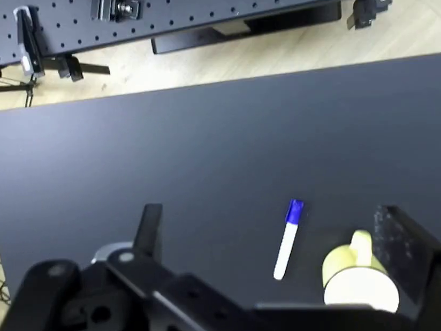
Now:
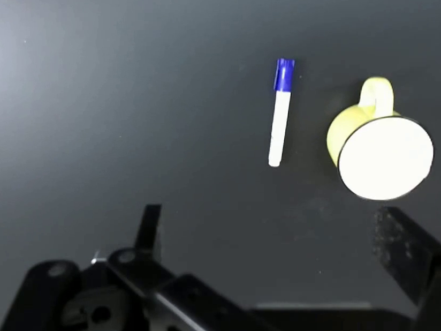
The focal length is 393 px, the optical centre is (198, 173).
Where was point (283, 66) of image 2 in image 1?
[294, 205]
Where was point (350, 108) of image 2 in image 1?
[343, 247]
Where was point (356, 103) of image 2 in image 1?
[348, 243]
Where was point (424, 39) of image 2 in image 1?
[407, 206]
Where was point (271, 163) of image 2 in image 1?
[275, 276]
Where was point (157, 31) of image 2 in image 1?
[203, 162]
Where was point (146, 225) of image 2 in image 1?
on the gripper
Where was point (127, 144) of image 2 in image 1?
[164, 237]
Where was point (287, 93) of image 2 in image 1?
[295, 225]
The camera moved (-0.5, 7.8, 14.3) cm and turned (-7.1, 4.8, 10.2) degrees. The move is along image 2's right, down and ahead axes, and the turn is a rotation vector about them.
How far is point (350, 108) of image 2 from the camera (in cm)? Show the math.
In image 1: (343, 247)
Lens distortion: small
Without the rotation = (343, 247) rotated by (7.1, -4.8, -10.2) degrees = (311, 174)
Shift in y = 174 - 108 = 66 px
Pixels from centre = 174 - 173 = 1 px
Depth = (focal length · move down - pixels from centre · move ahead) / shift = (393 · 7.8 - 1 · 14.3) / 66 = (3065.4 - 14.3) / 66 = 3051.1 / 66 = 46.2 cm
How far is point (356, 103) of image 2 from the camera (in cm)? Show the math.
In image 1: (348, 243)
Lens distortion: small
Without the rotation = (348, 243) rotated by (7.1, -4.8, -10.2) degrees = (316, 169)
Shift in y = 169 - 103 = 66 px
Pixels from centre = 169 - 173 = -4 px
Depth = (focal length · move down - pixels from centre · move ahead) / shift = (393 · 7.8 - (-4) · 14.3) / 66 = (3065.4 - (-57.2)) / 66 = 3122.6 / 66 = 47.3 cm
